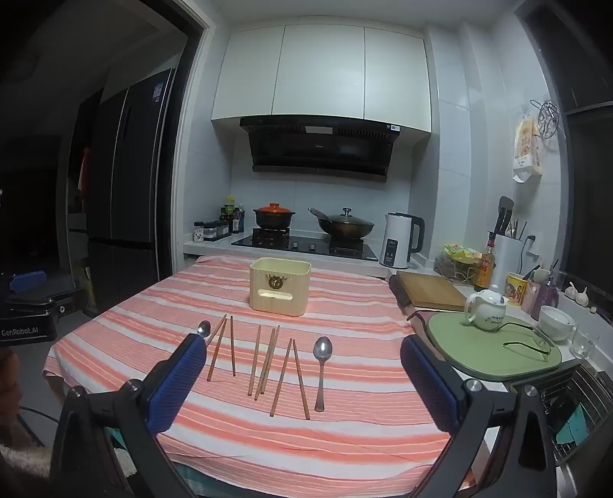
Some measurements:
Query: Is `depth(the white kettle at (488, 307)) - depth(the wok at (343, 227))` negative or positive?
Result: negative
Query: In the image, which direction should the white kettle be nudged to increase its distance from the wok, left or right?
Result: right
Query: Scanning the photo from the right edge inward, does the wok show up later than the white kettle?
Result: yes
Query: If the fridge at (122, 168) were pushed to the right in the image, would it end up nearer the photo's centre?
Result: yes
